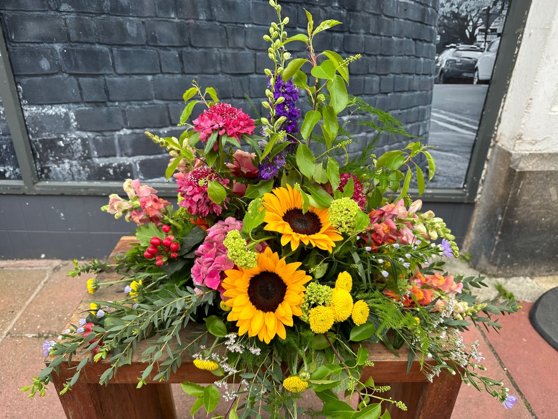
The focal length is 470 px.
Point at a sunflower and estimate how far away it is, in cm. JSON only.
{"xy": [265, 295], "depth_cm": 57.8}
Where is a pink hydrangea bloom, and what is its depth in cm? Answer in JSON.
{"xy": [216, 255], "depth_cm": 59.8}
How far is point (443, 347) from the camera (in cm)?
61.7
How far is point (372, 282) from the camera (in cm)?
65.3
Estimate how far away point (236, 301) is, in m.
0.57
